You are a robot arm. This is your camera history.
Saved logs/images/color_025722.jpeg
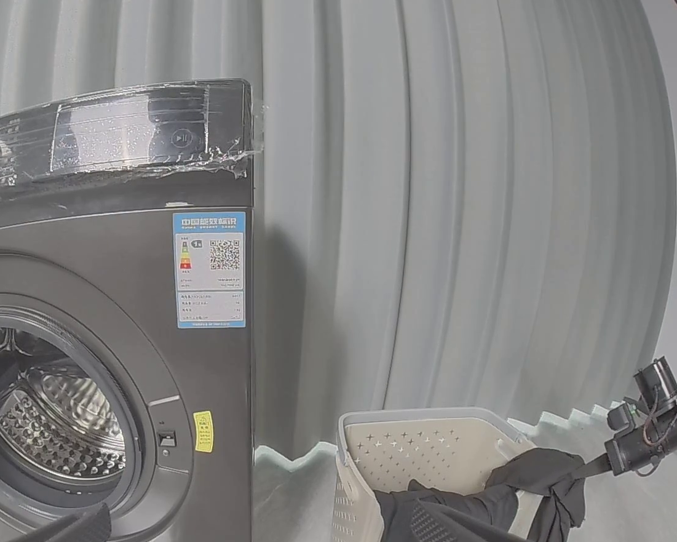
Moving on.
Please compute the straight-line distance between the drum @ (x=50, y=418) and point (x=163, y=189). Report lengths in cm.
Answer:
58.4 cm
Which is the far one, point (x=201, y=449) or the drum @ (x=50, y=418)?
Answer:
the drum @ (x=50, y=418)
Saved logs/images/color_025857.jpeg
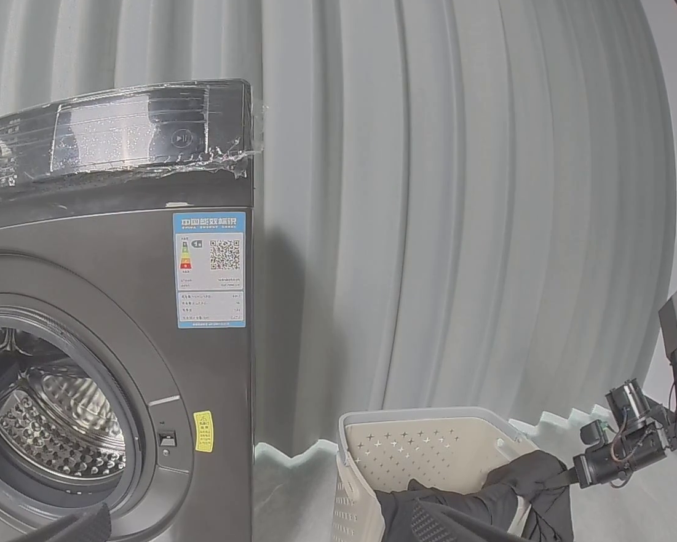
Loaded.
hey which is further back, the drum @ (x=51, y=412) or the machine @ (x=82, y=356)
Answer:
the drum
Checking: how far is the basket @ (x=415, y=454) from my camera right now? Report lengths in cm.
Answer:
66.5 cm
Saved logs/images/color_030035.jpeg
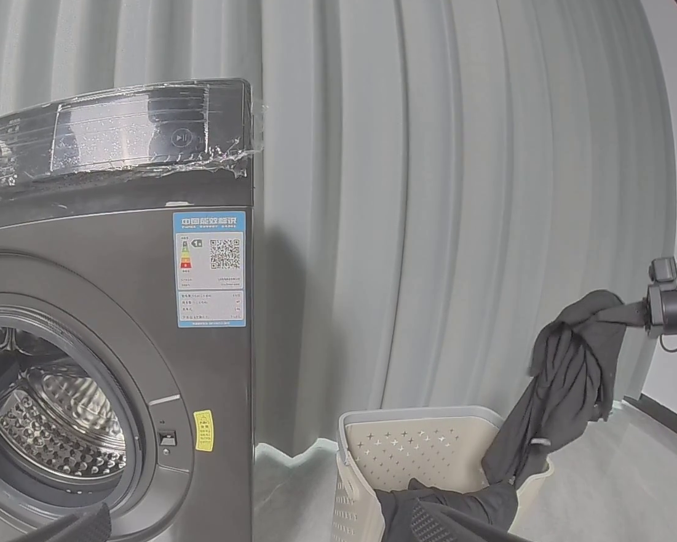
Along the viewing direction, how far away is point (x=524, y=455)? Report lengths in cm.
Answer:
50.2 cm
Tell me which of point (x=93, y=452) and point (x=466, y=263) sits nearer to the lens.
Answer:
point (x=93, y=452)
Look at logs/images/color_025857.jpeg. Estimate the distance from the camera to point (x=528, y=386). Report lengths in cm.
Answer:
122.6 cm
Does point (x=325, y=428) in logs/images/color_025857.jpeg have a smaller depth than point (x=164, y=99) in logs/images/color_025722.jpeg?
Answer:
no
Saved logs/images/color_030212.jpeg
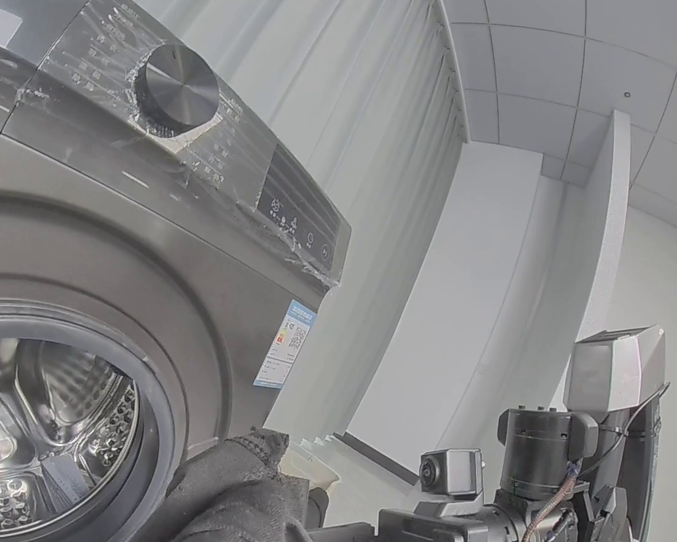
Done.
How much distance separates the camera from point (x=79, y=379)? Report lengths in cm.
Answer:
41.7 cm
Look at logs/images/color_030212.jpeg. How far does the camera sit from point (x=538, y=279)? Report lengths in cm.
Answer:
254.7 cm
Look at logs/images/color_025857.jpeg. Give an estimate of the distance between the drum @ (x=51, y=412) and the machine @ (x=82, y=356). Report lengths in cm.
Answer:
41.6 cm
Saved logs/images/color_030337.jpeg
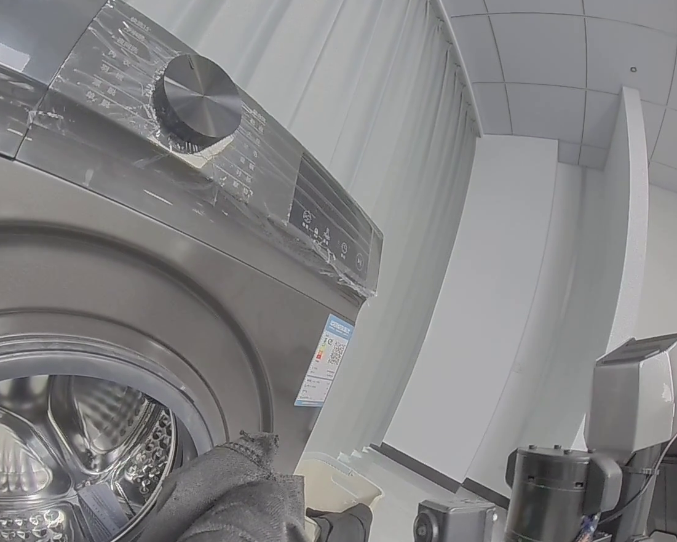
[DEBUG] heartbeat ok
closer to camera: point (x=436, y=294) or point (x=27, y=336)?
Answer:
point (x=27, y=336)
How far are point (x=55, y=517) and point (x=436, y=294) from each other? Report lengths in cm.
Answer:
259.1 cm
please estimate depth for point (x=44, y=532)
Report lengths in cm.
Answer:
24.1 cm
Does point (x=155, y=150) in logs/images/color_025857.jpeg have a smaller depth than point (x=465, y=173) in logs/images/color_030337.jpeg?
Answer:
yes
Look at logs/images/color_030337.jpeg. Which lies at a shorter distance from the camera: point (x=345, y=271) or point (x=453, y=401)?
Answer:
point (x=345, y=271)
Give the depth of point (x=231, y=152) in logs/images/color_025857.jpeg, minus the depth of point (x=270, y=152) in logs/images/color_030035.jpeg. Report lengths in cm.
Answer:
-58.7 cm
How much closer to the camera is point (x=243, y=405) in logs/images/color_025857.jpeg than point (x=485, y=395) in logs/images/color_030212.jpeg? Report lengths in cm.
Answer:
200.1 cm
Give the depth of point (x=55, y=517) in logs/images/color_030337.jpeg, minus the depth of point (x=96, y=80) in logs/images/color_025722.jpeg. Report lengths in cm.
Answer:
-37.6 cm
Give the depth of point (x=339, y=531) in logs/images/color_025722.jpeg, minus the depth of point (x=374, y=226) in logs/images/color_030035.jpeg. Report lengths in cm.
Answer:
-41.8 cm
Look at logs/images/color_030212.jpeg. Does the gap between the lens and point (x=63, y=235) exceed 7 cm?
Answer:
yes
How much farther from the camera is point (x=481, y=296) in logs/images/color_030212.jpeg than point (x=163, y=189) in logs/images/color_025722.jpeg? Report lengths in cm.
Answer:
229.5 cm
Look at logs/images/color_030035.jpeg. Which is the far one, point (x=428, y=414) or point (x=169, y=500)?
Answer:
point (x=428, y=414)
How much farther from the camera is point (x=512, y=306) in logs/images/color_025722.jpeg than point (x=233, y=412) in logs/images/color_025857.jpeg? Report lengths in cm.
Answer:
81.5 cm
